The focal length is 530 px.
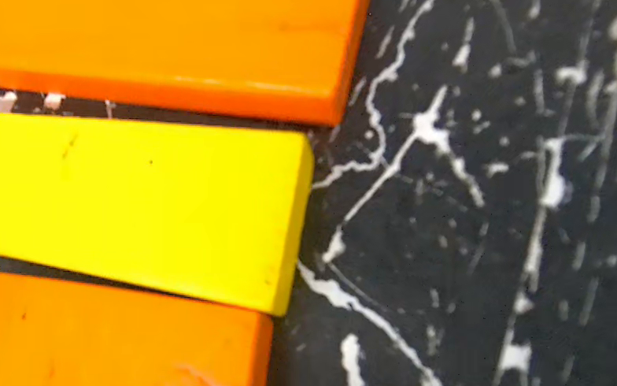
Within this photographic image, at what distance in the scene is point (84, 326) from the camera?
0.297 feet

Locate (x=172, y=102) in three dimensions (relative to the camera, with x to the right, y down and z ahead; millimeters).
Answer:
(-29, -18, 110)

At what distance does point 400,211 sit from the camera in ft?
0.35

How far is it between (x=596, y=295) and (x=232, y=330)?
0.191ft

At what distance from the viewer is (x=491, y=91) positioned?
4.34 inches

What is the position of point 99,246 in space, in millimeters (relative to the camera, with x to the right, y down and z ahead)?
(-39, 9, 93)

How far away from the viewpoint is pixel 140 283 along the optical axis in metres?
0.09

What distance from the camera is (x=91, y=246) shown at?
0.09m

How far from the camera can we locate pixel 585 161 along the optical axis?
0.10m

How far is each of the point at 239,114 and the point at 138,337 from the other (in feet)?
0.15

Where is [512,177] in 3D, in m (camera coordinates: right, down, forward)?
(0.033, -0.002, 0.106)

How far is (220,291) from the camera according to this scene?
0.294ft

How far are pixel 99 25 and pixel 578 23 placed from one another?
0.285 ft

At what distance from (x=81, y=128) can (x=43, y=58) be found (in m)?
0.02

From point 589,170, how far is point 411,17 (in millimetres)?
40

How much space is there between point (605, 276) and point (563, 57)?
0.116ft

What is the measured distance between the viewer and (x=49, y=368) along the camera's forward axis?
9.0 centimetres

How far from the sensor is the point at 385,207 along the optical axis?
0.11 metres
